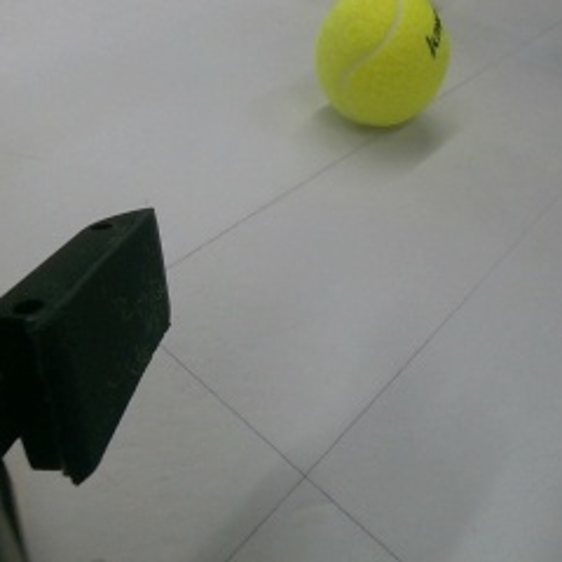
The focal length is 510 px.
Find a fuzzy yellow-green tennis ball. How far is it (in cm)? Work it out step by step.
Pixel: (380, 52)
Opposite edges: (317, 63), (448, 63)
Span in pixels = 448 - 317 = 131 px
Physical span ≈ 6.3 cm
Depth = focal length × physical span / span in pixels = 510 × 6.3 / 131 = 24.5 cm
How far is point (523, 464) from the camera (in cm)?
14.6
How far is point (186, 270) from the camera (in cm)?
18.8
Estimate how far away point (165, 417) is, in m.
0.147
